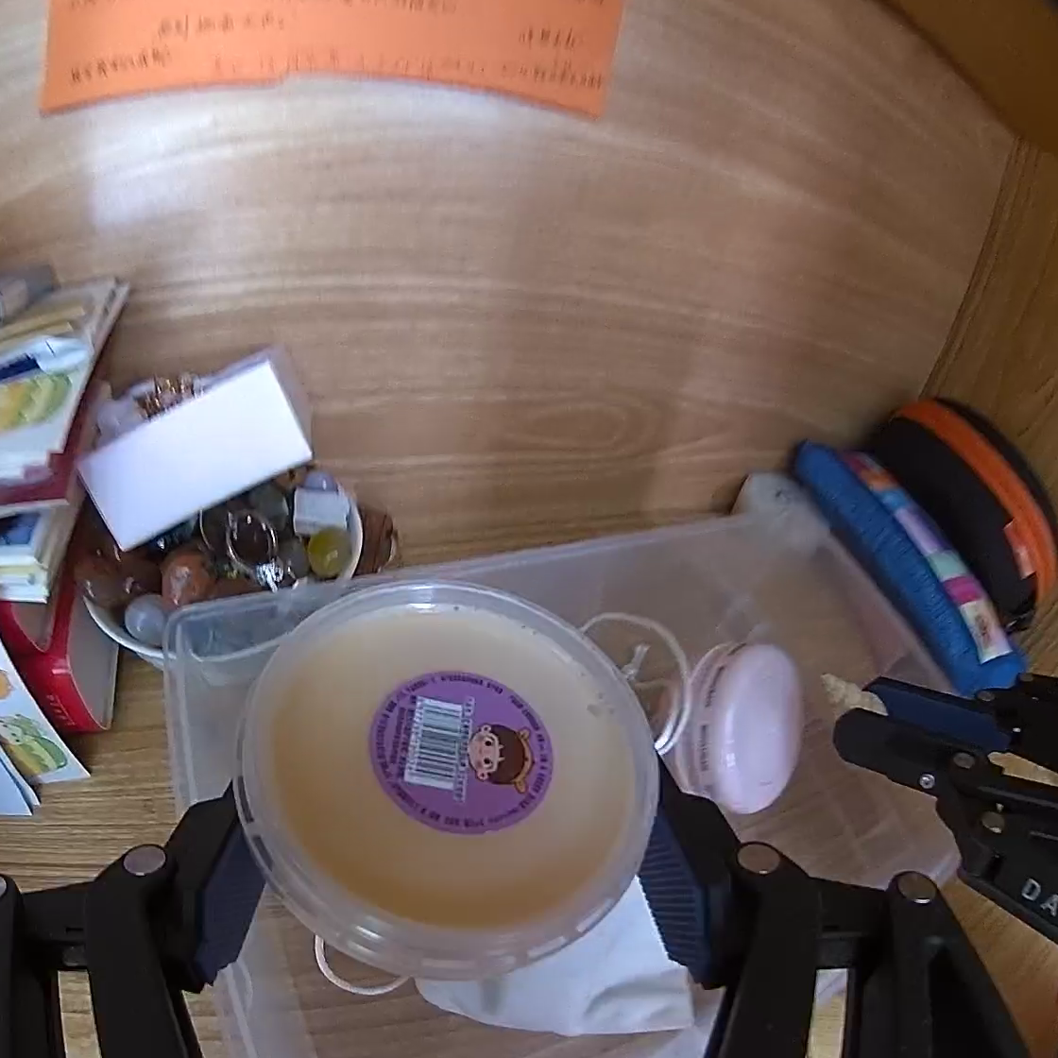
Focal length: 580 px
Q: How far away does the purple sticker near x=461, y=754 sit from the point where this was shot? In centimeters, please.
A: 8.5
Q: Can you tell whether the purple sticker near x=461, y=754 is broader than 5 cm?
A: No
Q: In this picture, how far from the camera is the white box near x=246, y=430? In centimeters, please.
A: 15.8
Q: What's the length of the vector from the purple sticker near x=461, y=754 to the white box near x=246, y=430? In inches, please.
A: 4.7
